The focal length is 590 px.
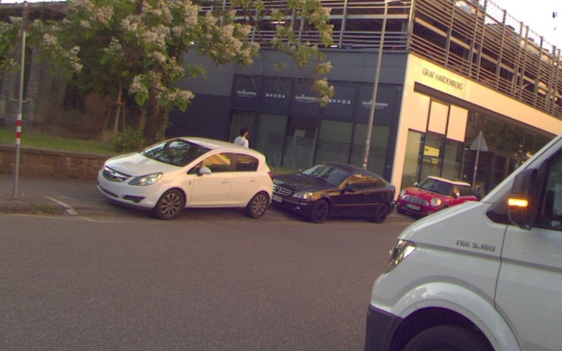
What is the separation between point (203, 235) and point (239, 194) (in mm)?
2758

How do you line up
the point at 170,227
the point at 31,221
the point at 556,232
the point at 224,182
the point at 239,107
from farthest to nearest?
the point at 239,107 > the point at 224,182 > the point at 170,227 > the point at 31,221 > the point at 556,232

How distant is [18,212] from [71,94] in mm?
24069

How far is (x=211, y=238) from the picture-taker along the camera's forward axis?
33.6 feet

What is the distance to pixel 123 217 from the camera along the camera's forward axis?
37.9ft

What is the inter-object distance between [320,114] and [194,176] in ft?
44.7

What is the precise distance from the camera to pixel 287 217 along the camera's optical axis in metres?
14.8

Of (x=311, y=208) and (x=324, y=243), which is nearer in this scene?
(x=324, y=243)

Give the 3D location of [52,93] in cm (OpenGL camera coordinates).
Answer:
(-1046, 370, -2918)

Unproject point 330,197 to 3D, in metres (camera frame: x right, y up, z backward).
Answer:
(1.28, -0.54, -14.93)

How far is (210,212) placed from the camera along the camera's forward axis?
1336 cm

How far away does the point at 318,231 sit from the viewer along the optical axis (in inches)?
529

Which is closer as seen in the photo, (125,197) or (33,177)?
(125,197)

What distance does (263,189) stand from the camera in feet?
44.8

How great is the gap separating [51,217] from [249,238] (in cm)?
329

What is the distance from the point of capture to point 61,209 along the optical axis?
430 inches

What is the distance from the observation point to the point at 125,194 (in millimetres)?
11434

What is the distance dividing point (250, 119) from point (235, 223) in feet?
59.6

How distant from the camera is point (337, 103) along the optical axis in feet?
80.8

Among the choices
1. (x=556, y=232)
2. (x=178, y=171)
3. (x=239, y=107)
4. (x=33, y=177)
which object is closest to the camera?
(x=556, y=232)

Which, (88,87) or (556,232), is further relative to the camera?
(88,87)

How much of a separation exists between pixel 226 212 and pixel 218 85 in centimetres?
1631

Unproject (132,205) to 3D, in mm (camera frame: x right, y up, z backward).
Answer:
(-2677, -523, -11480)
